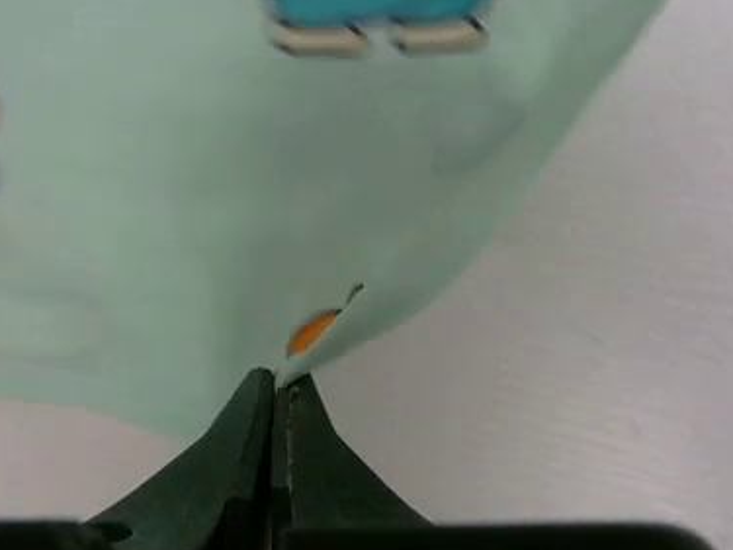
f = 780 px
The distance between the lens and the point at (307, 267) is 219 mm.
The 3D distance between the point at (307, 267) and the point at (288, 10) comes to 69 mm.
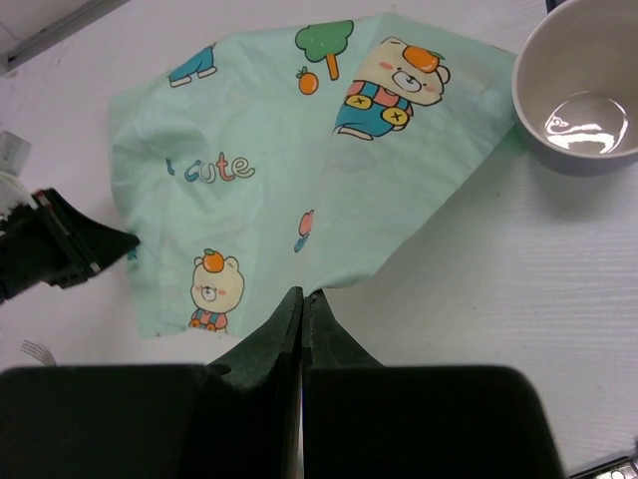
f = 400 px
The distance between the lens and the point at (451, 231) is 313 mm.
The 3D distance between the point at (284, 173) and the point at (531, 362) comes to 263 mm.
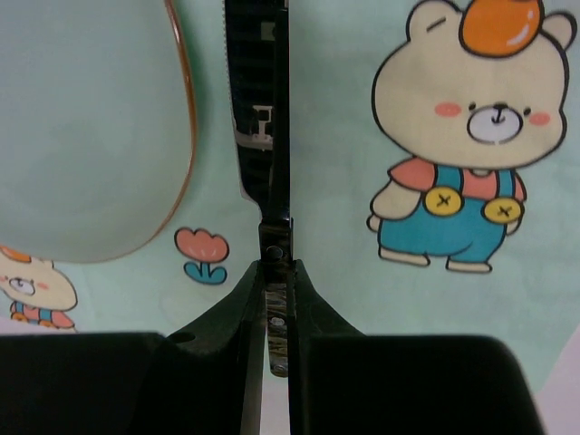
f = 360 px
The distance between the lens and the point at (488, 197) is 153 mm.
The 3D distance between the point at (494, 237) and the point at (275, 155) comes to 111 mm.
